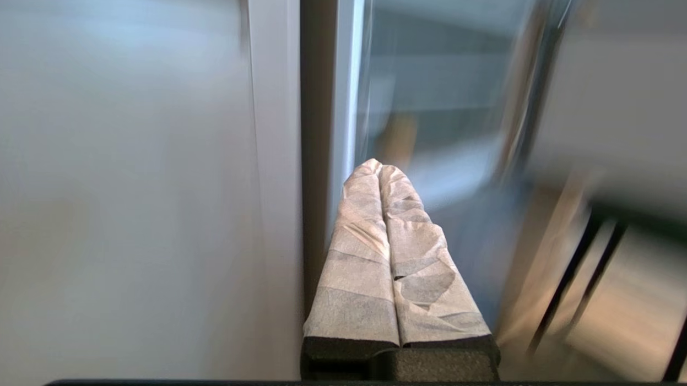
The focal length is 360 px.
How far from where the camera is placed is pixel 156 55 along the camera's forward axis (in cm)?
32.1

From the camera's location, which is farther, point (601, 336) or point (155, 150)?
point (601, 336)

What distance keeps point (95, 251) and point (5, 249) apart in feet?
0.21

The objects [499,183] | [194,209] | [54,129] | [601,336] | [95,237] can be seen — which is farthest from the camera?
[601,336]

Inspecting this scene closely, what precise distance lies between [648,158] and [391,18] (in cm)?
59.1

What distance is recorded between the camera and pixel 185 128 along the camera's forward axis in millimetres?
361

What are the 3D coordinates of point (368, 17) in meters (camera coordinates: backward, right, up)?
(-0.452, 0.031, 0.223)

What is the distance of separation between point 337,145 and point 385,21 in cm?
17.7

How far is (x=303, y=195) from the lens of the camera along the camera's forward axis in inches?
21.72

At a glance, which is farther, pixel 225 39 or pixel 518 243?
pixel 518 243

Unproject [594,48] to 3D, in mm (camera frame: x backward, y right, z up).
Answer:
(-686, 489, 283)

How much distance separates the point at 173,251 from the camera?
0.40 m

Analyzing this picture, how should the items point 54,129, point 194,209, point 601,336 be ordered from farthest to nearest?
1. point 601,336
2. point 194,209
3. point 54,129

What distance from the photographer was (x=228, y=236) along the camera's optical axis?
0.45 m

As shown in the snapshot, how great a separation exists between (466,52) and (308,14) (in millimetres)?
316

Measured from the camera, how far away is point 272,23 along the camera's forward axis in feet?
1.22

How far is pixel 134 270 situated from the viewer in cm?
37.9

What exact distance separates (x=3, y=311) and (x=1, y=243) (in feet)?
0.22

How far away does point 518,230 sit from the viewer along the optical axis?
0.89m

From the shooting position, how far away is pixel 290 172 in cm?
47.4

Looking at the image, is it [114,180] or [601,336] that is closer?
[114,180]

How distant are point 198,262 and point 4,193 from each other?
0.632 feet

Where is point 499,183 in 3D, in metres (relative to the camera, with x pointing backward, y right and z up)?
(-0.796, 0.351, 0.022)
